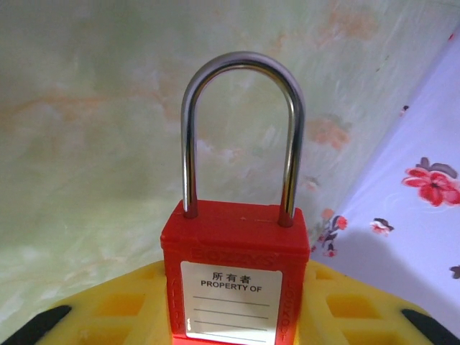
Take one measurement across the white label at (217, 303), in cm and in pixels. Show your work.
True size ≈ 2.6 cm
Endpoints: (184, 300), (278, 309)
Size in the image = sqrt((278 - 184)^2 + (309 - 300)^2) = 94 px
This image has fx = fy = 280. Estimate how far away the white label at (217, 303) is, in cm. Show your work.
Depth = focal length * true size / size in the image = 280 * 2.6 / 94 = 7.7 cm
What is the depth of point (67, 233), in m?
0.095
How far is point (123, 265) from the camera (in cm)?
12.9
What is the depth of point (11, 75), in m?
0.061
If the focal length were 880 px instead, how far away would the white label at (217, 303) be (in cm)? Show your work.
Depth = focal length * true size / size in the image = 880 * 2.6 / 94 = 24.3 cm
